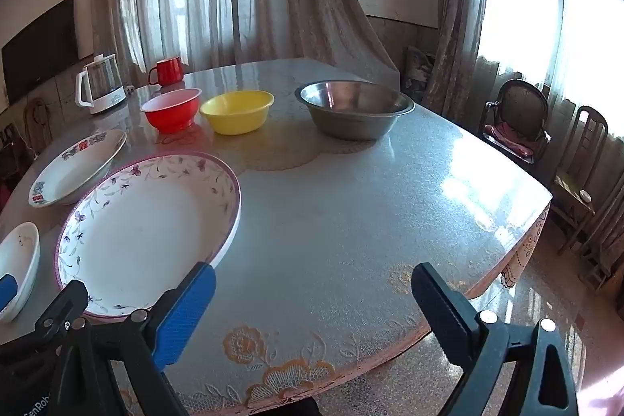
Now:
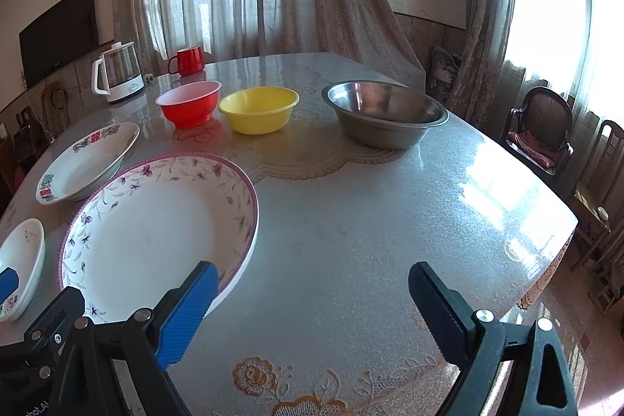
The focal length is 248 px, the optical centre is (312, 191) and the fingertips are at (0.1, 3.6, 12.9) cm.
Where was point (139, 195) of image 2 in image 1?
[129, 193]
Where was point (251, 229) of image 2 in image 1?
[234, 212]
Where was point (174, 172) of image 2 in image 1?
[161, 171]
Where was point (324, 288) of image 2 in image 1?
[304, 260]
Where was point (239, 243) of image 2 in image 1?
[224, 225]
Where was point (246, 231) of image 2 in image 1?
[229, 214]
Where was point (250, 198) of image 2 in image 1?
[233, 186]
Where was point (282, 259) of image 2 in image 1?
[264, 238]
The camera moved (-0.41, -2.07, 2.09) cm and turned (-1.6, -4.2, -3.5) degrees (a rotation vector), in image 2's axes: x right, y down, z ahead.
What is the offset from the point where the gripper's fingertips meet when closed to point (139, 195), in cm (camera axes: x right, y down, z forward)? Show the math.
Match in image 1: (129, 193)
Lens distortion: too large to triangulate
Estimated depth ≈ 22.3 cm
Right of the camera ≈ -19.0 cm
Down from the camera ≈ 0.4 cm
Offset = (right, down, depth) − fingertips = (-19.0, 0.4, 22.3) − (0.1, 3.6, 12.9) = (-19.1, -3.2, 9.4) cm
If I closed now, would that point be between the fingertips? no
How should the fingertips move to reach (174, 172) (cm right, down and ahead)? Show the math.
Match in image 1: (161, 171)
Lens distortion: too large to triangulate
Estimated depth ≈ 24.4 cm
Right of the camera ≈ -15.3 cm
Down from the camera ≈ -2.1 cm
Offset = (right, down, depth) − fingertips = (-15.3, -2.1, 24.4) − (0.1, 3.6, 12.9) = (-15.4, -5.7, 11.5) cm
If I closed now, would that point be between the fingertips? no
